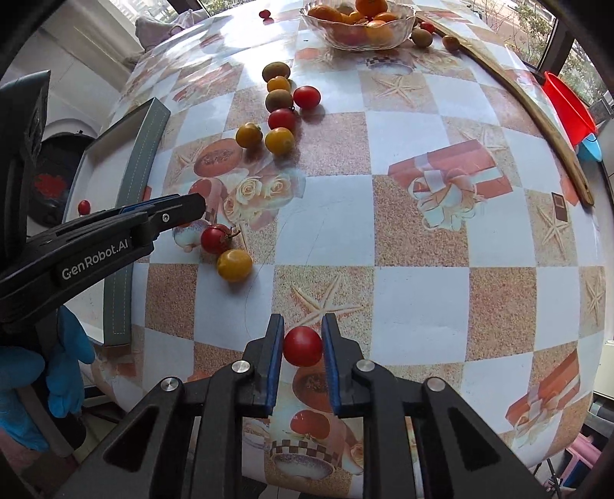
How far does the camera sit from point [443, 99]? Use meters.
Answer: 0.145
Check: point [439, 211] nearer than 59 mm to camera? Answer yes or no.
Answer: No
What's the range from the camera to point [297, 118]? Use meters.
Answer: 0.175
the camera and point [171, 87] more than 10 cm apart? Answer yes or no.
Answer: Yes
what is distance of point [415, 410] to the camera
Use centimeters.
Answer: 6.1
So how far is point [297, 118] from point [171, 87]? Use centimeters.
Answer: 25.5
